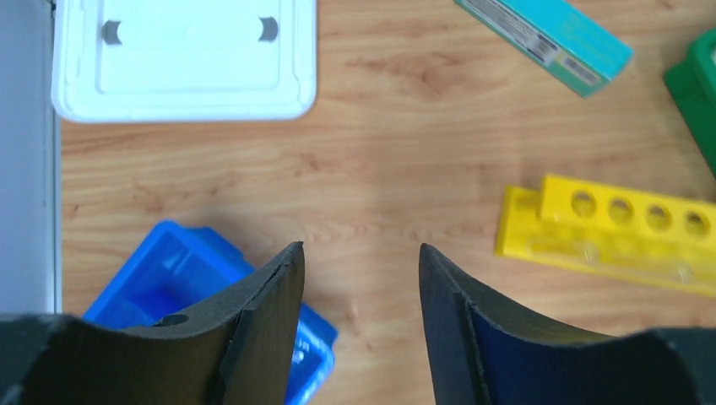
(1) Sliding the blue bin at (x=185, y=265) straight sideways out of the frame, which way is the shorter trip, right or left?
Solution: Left.
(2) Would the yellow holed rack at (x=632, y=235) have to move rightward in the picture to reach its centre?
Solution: No.
